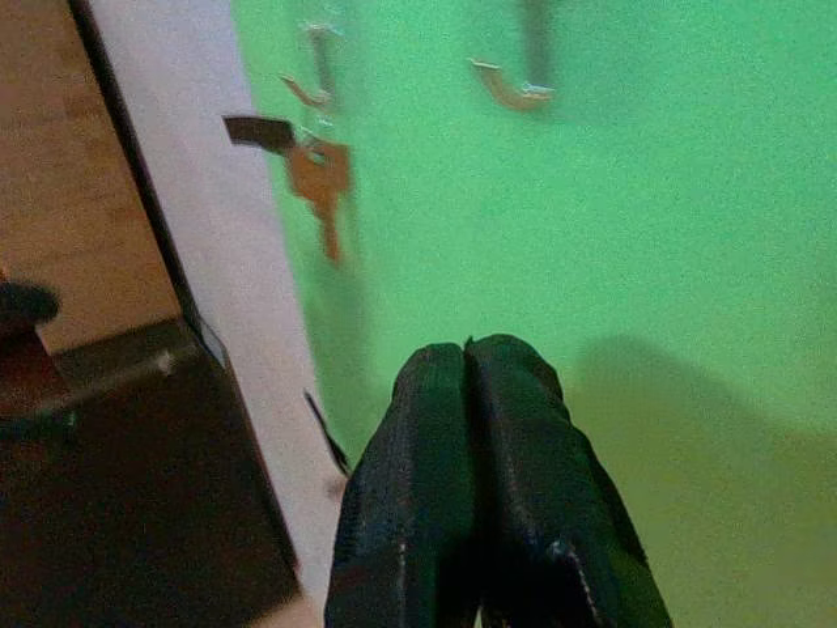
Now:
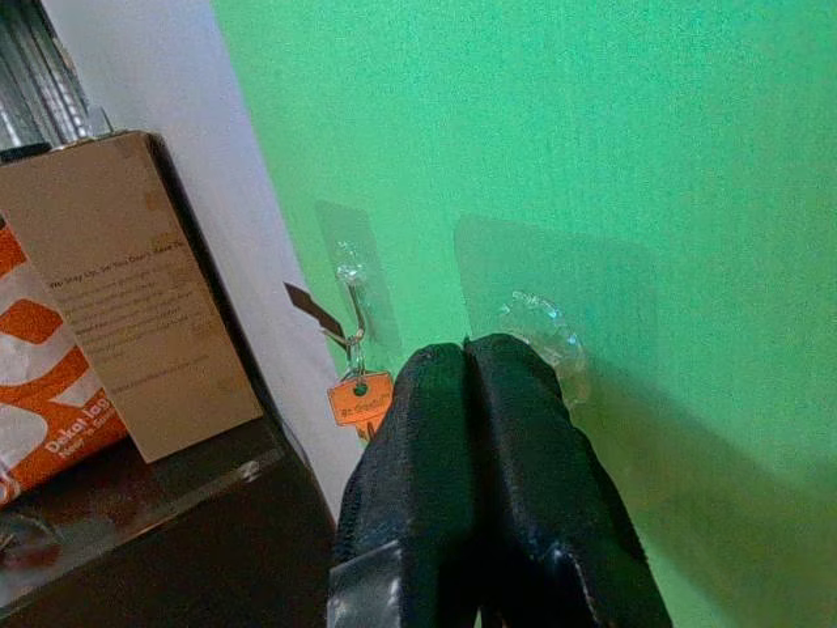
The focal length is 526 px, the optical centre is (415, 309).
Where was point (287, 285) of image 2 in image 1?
[226, 119]
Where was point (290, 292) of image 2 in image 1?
[229, 125]
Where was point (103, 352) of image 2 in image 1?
[3, 224]
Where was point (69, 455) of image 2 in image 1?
out of view
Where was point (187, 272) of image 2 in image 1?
[105, 146]
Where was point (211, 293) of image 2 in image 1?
[131, 174]
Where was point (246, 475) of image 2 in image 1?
[160, 367]
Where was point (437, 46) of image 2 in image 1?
out of view
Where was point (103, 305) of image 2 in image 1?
[2, 169]
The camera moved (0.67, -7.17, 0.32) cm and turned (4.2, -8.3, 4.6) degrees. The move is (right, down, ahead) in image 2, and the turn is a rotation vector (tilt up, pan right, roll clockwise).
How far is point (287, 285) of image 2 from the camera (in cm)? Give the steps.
In image 1: (226, 119)
Lens distortion: small
With the camera's turn undone = (226, 119) rotated by (-4.2, 8.3, -4.6) degrees = (299, 180)
Parallax in y = 180 - 285 = -105 px
Pixels from centre = 180 - 309 = -129 px
Depth = (focal length * move down - pixels from centre * move ahead) / parallax = (526 * (-7.17) - (-129) * 0.32) / (-105) = (-3771.42 - (-41.28)) / (-105) = -3730.14 / (-105) = 35.5 cm
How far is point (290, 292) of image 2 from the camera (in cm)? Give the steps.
In image 1: (229, 125)
Lens distortion: small
With the camera's turn undone = (229, 125) rotated by (-4.2, 8.3, -4.6) degrees = (302, 185)
Parallax in y = 185 - 292 = -107 px
Pixels from centre = 185 - 309 = -124 px
Depth = (focal length * move down - pixels from centre * move ahead) / parallax = (526 * (-7.17) - (-124) * 0.32) / (-107) = (-3771.42 - (-39.68)) / (-107) = -3731.74 / (-107) = 34.9 cm
